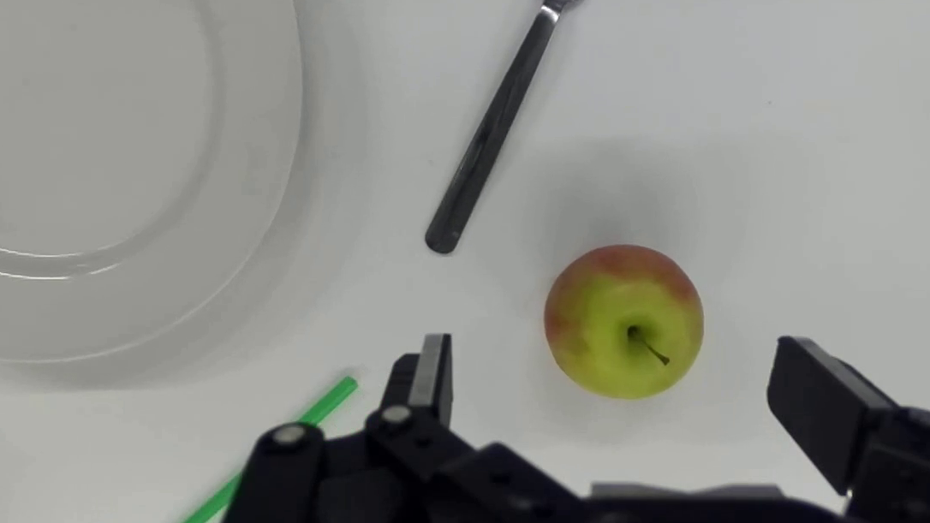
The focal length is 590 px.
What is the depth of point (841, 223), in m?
0.293
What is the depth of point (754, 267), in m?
0.296
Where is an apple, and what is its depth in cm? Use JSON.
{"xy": [625, 322], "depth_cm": 23.6}
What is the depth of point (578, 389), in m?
0.305
